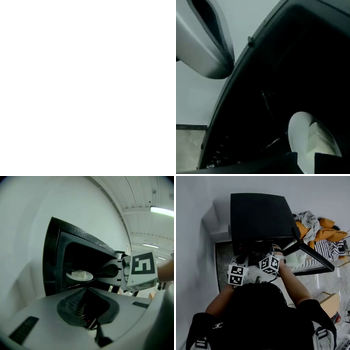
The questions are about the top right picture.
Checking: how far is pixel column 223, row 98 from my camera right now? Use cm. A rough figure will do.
Roughly 22 centimeters.

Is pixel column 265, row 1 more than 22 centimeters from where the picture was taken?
Yes.

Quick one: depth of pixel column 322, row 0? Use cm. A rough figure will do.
Roughly 8 centimeters.

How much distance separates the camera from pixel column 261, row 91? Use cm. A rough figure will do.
Roughly 22 centimeters.

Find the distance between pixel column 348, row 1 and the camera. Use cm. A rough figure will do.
Roughly 6 centimeters.

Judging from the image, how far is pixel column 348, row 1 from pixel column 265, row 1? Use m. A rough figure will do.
Roughly 0.43 meters.

